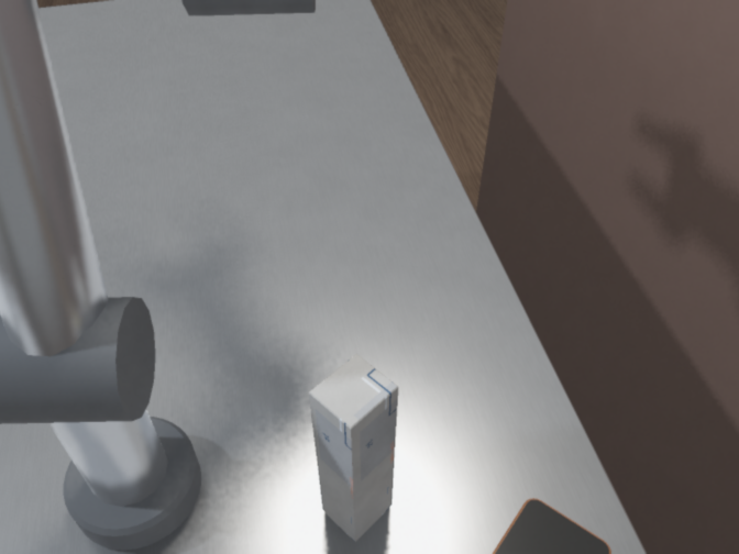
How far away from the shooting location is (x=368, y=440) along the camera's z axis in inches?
18.28

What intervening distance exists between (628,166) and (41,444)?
3.051ft

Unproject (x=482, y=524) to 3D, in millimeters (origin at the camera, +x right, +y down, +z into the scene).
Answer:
(94, 207, 570)

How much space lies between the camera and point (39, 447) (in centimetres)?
61.7

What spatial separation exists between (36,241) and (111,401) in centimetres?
11.1

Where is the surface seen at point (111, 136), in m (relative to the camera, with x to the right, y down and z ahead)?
(-0.370, -0.201, 0.962)

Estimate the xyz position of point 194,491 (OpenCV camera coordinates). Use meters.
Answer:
(-0.149, 0.182, 0.570)

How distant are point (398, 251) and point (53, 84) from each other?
48.5 centimetres

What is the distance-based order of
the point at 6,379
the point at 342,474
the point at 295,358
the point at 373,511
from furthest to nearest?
the point at 295,358 → the point at 373,511 → the point at 342,474 → the point at 6,379

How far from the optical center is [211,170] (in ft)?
2.972

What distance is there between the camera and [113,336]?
16.41 inches

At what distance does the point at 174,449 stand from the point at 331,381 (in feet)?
0.667

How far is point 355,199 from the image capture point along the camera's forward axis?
34.00 inches

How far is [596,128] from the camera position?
1.183 metres

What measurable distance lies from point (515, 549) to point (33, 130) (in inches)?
18.14

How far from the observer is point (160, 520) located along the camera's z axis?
538mm

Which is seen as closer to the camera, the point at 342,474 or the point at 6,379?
the point at 6,379

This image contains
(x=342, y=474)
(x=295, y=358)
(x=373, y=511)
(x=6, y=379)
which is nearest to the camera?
(x=6, y=379)

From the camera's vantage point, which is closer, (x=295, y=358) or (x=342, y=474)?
(x=342, y=474)

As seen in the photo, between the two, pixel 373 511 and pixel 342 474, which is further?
pixel 373 511

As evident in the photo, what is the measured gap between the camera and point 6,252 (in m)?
0.376

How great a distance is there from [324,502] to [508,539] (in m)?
0.152

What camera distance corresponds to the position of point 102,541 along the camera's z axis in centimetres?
54.1
